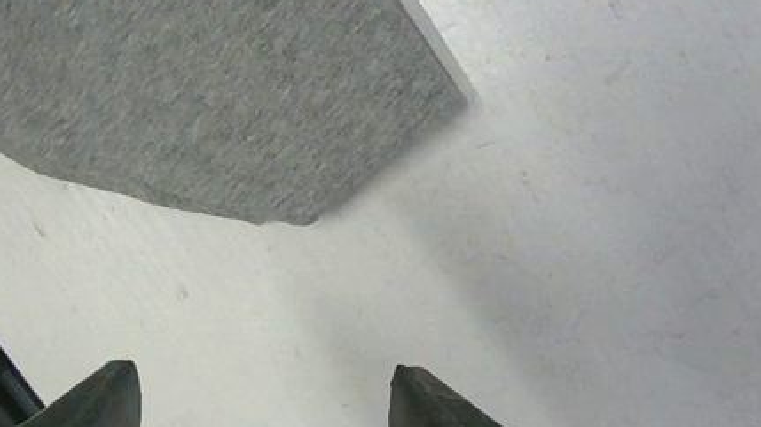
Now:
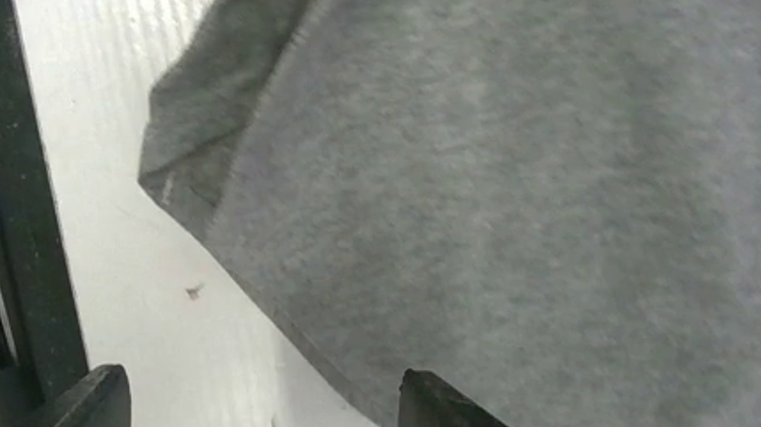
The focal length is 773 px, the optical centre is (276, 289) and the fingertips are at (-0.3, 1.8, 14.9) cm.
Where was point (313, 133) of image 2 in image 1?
out of view
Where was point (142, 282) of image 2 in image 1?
out of view
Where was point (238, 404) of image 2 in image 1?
[10, 222]
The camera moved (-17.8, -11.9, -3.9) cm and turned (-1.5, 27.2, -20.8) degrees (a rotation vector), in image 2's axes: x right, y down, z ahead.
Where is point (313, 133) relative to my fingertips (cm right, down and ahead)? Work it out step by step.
Same point in image 1: out of view, so can't triangulate
Depth by eye ≈ 20.8 cm
Right of the camera = (x - centre x) · depth / focal length = (313 - 276) · 20.8 / 773 = 1.0 cm
Down from the camera = (y - centre y) · depth / focal length = (133 - 289) · 20.8 / 773 = -4.2 cm
Offset = (right, down, depth) - fingertips = (1.0, -4.2, 20.8) - (-0.3, 1.8, 14.9) = (1.3, -6.0, 5.9) cm
Between the fingers? no
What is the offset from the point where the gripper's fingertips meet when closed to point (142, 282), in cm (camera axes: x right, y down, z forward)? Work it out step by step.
Same point in image 1: out of view, so can't triangulate
Depth by eye ≈ 23.0 cm
Right of the camera = (x - centre x) · depth / focal length = (142 - 276) · 23.0 / 773 = -4.0 cm
Down from the camera = (y - centre y) · depth / focal length = (282 - 289) · 23.0 / 773 = -0.2 cm
Offset = (right, down, depth) - fingertips = (-4.0, -0.2, 23.0) - (-0.3, 1.8, 14.9) = (-3.7, -2.0, 8.1) cm
Between the fingers? no
